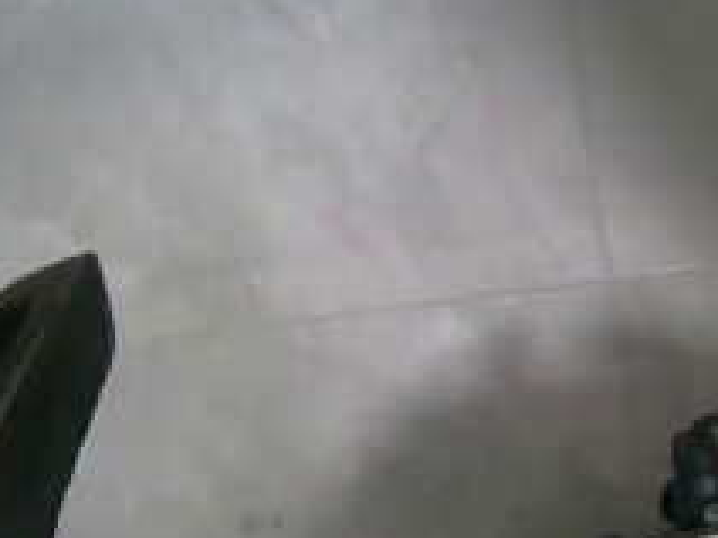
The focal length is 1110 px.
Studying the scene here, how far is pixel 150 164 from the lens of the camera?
764mm

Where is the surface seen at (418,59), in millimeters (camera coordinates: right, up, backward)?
(42, 144, -773)

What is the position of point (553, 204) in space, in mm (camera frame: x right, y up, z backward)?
(133, 44, -754)

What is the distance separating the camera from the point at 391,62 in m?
0.773

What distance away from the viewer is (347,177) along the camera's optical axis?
0.760 m

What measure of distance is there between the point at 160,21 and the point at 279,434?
11.52 inches

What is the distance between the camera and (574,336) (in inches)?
28.92

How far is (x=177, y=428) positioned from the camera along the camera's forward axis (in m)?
0.730

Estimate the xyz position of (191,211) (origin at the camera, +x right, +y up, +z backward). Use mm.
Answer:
(-111, 38, -758)

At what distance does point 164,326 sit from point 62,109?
164 millimetres

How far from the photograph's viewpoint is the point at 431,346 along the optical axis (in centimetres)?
73.6

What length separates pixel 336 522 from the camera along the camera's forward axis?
0.716m

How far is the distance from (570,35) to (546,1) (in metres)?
0.029

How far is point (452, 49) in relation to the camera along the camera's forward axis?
30.47 inches

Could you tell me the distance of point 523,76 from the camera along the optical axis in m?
0.770

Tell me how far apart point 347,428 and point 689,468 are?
26.9 centimetres

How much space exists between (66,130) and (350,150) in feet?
0.626

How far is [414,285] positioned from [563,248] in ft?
0.342
